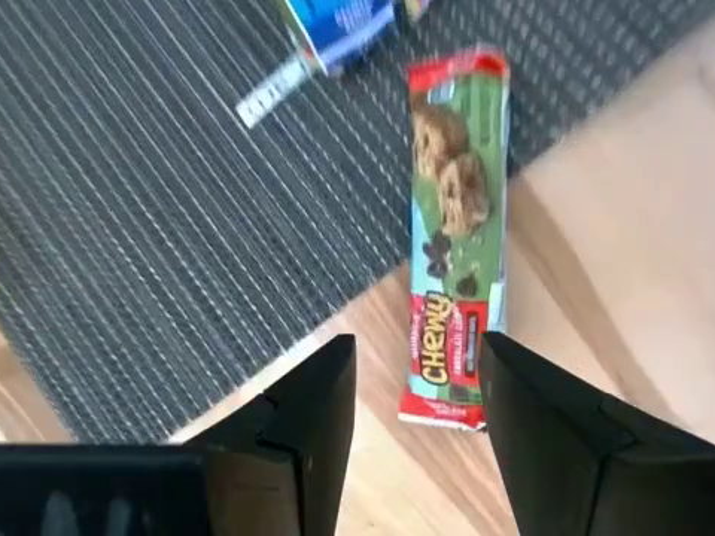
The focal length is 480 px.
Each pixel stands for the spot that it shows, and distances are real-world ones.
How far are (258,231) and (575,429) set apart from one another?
0.543ft

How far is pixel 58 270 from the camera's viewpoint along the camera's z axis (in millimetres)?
233

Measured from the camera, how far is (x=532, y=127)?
0.177 m

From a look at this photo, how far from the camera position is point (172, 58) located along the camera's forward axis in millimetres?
211

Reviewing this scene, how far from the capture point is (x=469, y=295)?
17.1 centimetres

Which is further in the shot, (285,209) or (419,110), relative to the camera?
(285,209)

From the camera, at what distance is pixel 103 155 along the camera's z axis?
223 mm

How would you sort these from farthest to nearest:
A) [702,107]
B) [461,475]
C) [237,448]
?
[461,475]
[702,107]
[237,448]

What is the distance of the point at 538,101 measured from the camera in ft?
0.579

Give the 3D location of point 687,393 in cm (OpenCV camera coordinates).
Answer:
(12.4, 4.7, 17.4)

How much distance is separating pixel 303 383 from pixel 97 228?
0.189 meters

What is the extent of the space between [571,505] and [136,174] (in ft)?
0.701

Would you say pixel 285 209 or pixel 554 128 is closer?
pixel 554 128

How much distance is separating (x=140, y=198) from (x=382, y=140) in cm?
11.2

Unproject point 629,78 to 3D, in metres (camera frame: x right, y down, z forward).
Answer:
(0.097, -0.068, 0.167)

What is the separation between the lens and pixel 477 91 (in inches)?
6.62

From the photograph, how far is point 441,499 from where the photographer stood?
7.84 inches
